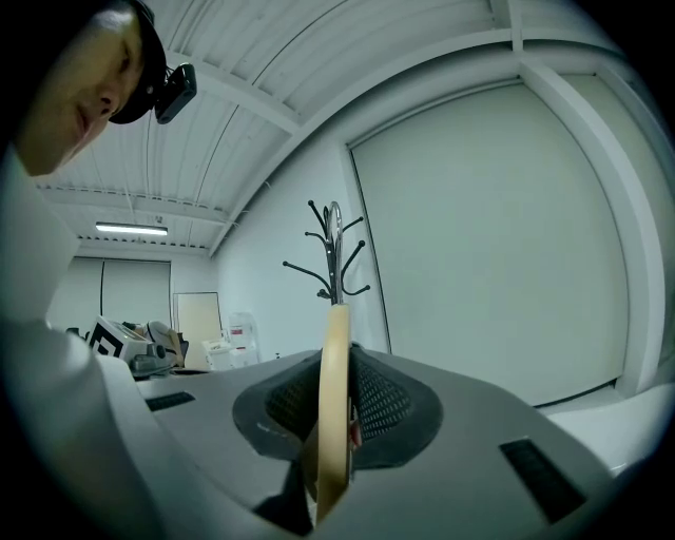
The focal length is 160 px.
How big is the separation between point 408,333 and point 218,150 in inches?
90.84

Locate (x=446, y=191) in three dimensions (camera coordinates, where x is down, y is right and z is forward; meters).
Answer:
(-0.434, 0.601, 0.740)

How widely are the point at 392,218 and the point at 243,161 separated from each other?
1.721m

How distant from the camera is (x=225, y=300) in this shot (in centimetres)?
268.2

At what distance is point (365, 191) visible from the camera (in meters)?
1.074

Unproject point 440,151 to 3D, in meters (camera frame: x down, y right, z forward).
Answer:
(-0.718, 0.617, 0.741)

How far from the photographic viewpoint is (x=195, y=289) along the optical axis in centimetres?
290.0

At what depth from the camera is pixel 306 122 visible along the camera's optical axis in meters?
0.993

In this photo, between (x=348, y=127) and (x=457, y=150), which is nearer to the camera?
(x=457, y=150)

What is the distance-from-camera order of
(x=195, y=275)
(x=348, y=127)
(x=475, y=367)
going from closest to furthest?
(x=475, y=367)
(x=348, y=127)
(x=195, y=275)

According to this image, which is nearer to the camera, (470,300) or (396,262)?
(470,300)

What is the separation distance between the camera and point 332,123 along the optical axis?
1070 millimetres

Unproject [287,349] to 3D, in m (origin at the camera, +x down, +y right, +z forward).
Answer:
(0.750, -0.479, 1.352)

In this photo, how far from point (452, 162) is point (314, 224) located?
987 millimetres

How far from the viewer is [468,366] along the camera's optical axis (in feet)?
2.066

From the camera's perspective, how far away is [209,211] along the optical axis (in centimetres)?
200.8

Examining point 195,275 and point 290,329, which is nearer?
point 290,329

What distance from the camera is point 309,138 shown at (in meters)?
1.241

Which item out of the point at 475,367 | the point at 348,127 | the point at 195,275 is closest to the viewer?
the point at 475,367

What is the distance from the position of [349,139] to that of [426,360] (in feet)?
5.545

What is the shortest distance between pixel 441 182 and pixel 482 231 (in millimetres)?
355

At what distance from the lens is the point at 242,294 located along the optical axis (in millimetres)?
2043

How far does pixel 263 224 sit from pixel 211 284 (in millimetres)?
2787
